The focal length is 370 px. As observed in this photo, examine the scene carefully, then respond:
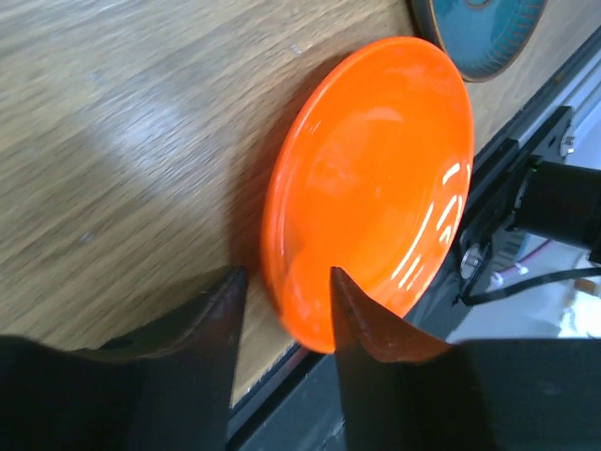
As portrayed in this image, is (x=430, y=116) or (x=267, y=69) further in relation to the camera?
(x=430, y=116)

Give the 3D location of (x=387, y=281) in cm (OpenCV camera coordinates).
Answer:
(4.9, 3.0, 21.2)

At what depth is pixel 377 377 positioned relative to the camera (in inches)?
2.00

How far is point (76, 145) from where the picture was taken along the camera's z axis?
100mm

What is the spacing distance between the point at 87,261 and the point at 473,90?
23.2 centimetres

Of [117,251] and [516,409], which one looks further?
[117,251]

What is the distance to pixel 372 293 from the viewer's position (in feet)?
0.676

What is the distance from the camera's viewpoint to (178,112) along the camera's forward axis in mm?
116

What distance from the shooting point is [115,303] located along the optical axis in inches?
4.77

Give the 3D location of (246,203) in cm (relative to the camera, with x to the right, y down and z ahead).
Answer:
(-2.2, -1.0, 14.4)

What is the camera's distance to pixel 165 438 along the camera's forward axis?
6.9cm

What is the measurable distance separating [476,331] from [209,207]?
344 mm

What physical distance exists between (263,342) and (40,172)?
11.6 centimetres

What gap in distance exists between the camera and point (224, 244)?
0.143m

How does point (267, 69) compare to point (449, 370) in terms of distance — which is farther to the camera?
point (267, 69)

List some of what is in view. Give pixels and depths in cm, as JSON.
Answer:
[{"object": "orange plate", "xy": [376, 178], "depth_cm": 18.5}, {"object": "teal plate", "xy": [479, 33], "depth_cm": 20.1}]

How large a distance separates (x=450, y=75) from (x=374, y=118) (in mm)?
43

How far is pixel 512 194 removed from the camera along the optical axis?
11.82 inches
